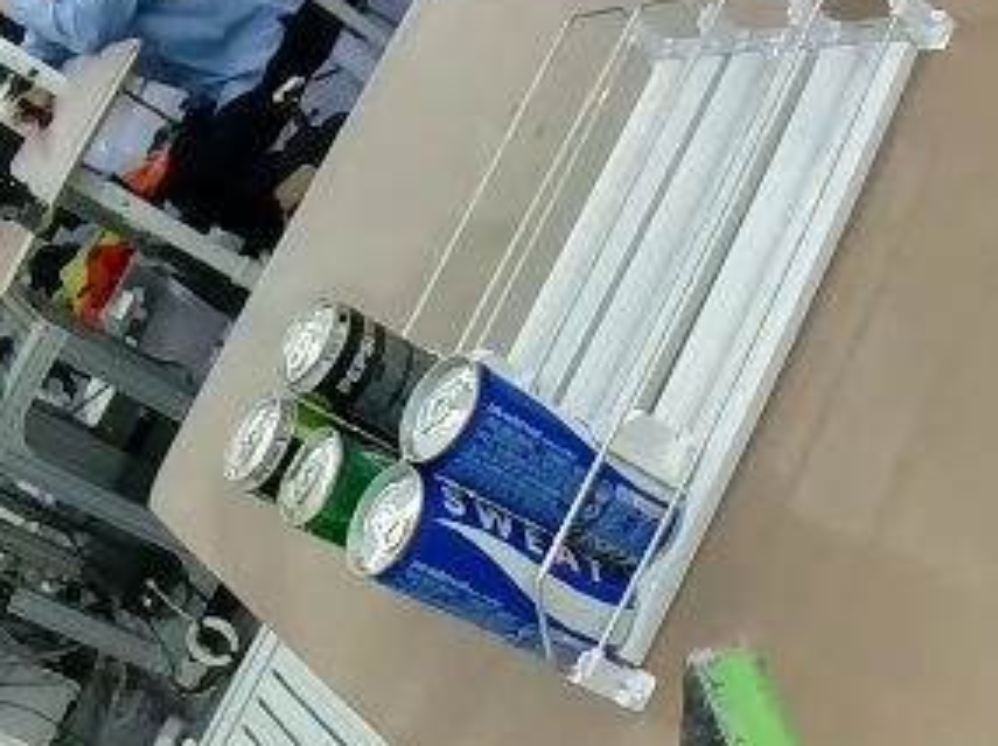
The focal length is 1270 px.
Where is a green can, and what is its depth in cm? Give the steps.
Position in the image: (330, 471)
Endpoints: (306, 531), (356, 438)
Span in pixels = sqrt((356 - 306)^2 + (531 - 438)^2) = 106 px
Actual span: about 5.0 cm
Distance from the camera = focal length * actual span / span in pixels = 1270 * 5.0 / 106 = 59.9 cm
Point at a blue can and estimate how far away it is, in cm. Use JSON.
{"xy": [477, 429], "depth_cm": 53.1}
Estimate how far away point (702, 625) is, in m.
0.564
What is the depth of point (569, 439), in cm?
55.9
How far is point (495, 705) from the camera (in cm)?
65.6
